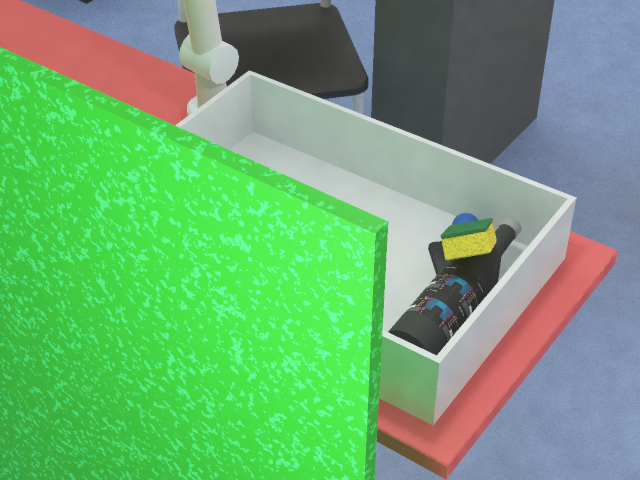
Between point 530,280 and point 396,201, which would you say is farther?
point 396,201

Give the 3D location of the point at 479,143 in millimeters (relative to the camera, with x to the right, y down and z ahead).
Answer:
(440, -266, 3204)

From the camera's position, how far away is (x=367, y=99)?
359.0cm

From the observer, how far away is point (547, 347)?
1.665 metres

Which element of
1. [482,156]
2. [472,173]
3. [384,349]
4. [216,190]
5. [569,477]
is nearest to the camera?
[216,190]

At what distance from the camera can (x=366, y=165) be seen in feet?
6.246

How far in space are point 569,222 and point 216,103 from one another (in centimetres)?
59.8

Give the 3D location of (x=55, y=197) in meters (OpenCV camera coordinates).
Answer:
(-0.289, -0.046, 1.269)

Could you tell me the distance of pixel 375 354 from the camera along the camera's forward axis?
1.094 metres

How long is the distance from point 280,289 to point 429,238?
0.729 meters

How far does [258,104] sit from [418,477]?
965 millimetres

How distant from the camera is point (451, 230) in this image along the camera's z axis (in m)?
1.616

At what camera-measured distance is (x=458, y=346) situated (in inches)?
58.68

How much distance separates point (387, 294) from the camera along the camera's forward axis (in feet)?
5.620

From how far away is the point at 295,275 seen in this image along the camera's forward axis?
1085 mm

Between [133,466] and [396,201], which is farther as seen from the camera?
[396,201]

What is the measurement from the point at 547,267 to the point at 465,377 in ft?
0.806
